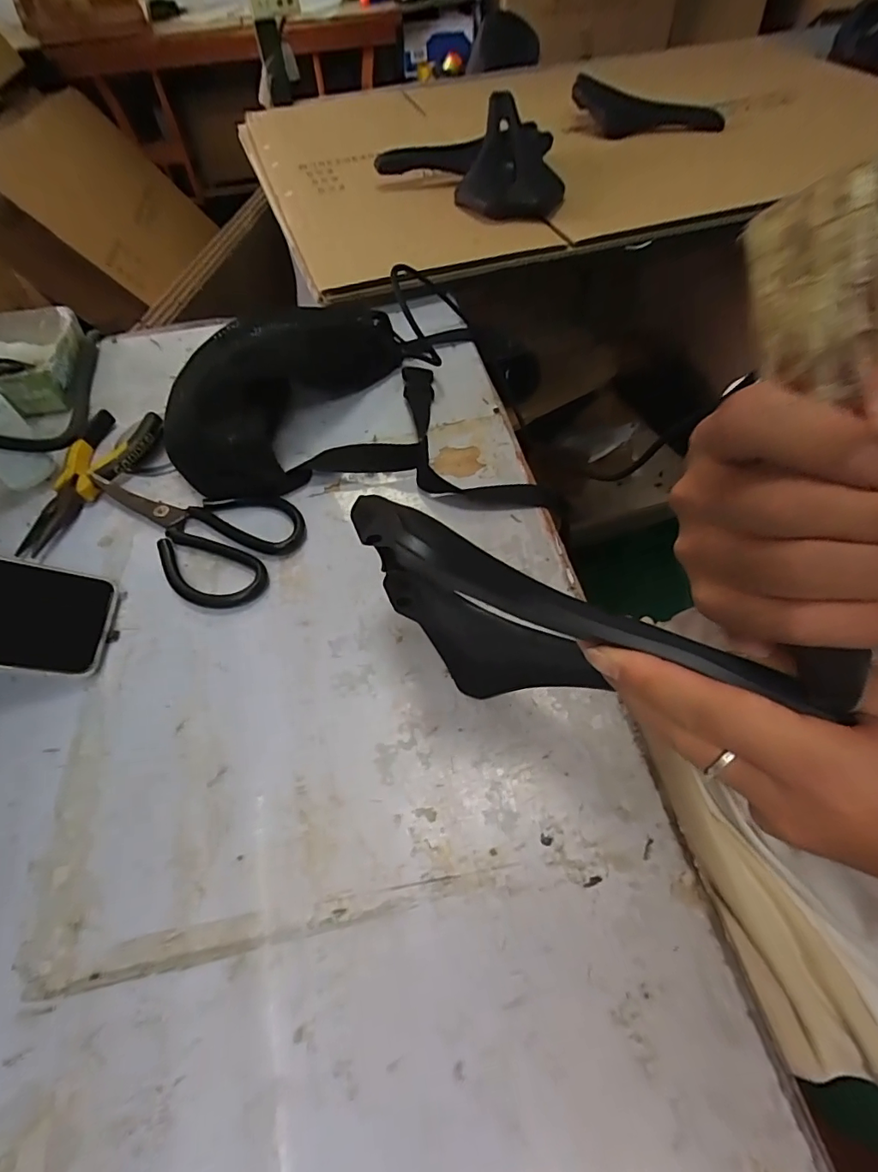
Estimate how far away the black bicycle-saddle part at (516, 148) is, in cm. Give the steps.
Opposite edges: (508, 91), (508, 221)
True size parallel to the image plane: about 16.1 cm
Size in the image = 221 - 91 = 130 px
Focal length: about 500 px
Depth = focal length * true size / size in the image = 500 * 16.1 / 130 = 61.9 cm
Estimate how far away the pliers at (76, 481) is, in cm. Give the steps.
Opposite edges: (15, 551), (161, 418)
True size parallel to the image plane: about 16.6 cm
Size in the image = sqrt((161 - 15)^2 + (551 - 418)^2) = 197 px
Depth = focal length * true size / size in the image = 500 * 16.6 / 197 = 42.1 cm
